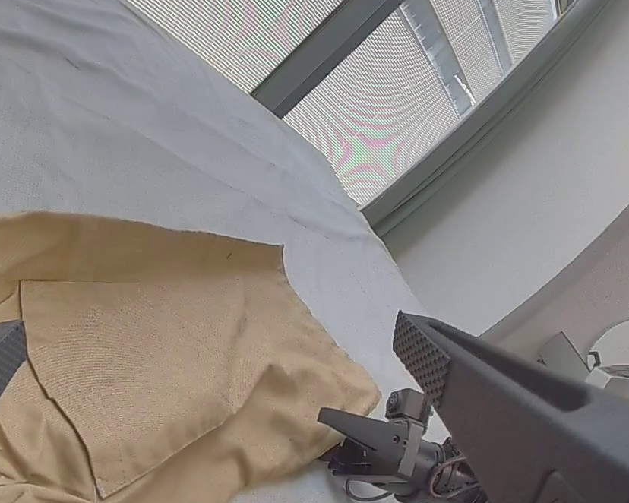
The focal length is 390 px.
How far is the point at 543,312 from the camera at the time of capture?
2.394 metres

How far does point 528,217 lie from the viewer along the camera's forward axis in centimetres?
199.0

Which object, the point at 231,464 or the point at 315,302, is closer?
the point at 231,464

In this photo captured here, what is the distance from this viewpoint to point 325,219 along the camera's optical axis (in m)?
0.993

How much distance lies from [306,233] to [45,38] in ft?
1.885

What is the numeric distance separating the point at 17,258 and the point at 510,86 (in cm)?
226.0

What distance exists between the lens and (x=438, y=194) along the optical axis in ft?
7.244

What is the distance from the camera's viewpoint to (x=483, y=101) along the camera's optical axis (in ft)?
6.403

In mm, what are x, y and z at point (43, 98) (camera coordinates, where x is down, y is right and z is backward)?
(-143, -271, -312)

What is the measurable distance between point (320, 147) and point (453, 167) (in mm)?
825

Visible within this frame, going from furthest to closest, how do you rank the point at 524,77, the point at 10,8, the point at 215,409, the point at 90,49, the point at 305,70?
the point at 524,77, the point at 305,70, the point at 90,49, the point at 10,8, the point at 215,409

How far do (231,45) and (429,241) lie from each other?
1.480m

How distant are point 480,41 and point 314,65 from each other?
0.951 meters

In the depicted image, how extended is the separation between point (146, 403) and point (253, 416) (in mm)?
118

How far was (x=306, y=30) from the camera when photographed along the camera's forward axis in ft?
4.493

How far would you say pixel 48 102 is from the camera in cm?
31.7

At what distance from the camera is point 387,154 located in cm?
201.1

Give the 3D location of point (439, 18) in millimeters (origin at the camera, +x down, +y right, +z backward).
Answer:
(-944, 591, -1512)

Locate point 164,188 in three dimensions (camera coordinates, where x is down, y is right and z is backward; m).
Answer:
(-0.069, -0.173, -0.435)

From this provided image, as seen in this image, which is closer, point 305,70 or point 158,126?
point 158,126

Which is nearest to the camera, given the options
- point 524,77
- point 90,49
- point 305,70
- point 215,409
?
point 215,409

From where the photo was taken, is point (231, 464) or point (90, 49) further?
point (90, 49)

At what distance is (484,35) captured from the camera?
1726 mm
